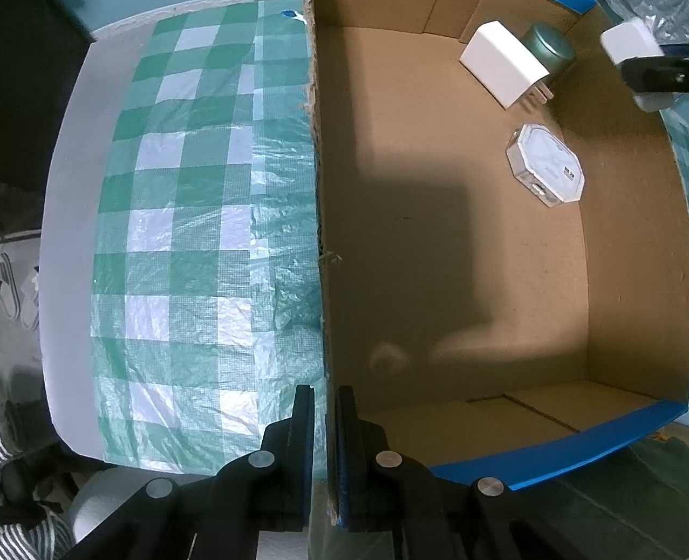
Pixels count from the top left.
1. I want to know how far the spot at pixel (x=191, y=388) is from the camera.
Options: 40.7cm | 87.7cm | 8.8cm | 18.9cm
18.9cm
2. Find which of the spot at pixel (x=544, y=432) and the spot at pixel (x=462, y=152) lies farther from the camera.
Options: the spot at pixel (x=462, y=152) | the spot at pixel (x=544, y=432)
the spot at pixel (x=462, y=152)
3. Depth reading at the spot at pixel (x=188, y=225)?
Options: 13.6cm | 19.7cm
19.7cm
